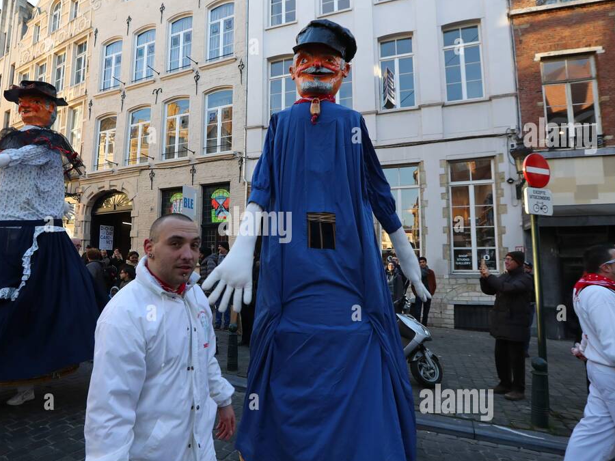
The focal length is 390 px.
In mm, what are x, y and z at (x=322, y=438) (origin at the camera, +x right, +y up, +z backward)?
(74, -1095, -2018)

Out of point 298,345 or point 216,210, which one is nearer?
point 298,345

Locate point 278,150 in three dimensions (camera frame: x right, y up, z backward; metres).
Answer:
(-0.21, 0.53, -2.67)

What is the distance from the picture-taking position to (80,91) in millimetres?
18474

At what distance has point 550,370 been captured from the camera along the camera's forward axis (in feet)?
23.1

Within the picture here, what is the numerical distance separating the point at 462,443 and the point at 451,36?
1246cm

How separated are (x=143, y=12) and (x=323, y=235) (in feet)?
64.0

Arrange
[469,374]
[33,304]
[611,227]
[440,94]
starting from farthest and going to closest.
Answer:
[440,94] > [611,227] > [469,374] > [33,304]

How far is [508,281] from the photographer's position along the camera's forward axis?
562 cm

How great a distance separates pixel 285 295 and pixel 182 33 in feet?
57.7

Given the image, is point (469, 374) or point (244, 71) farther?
point (244, 71)

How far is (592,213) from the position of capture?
10.4m

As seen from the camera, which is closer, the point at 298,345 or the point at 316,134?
the point at 298,345

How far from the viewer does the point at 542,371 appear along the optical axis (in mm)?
4371

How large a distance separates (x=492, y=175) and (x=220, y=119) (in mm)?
9647

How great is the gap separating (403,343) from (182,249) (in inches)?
196

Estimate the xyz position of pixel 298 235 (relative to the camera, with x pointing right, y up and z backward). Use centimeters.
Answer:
(-7, -4, -241)

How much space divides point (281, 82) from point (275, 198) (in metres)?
13.1

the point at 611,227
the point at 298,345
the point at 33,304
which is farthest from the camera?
the point at 611,227

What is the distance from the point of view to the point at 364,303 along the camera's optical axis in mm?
2377

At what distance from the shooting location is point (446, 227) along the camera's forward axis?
39.5ft

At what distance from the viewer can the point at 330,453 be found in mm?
2010

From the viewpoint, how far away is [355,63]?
13.6 metres
